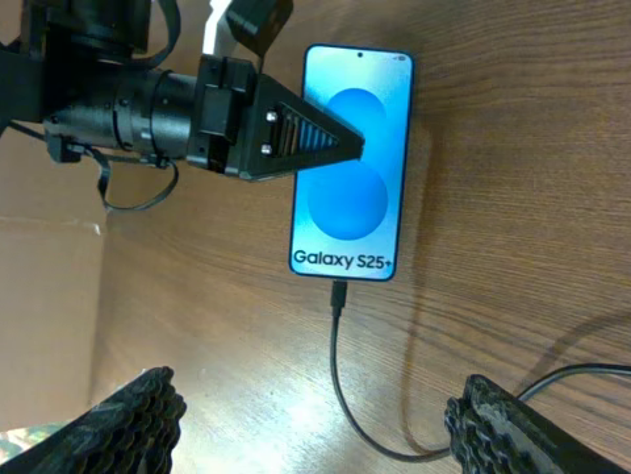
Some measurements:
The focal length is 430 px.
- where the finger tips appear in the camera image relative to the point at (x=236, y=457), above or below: above
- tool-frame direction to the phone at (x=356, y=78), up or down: up
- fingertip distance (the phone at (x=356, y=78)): 23.8 centimetres
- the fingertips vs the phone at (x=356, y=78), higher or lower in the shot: lower
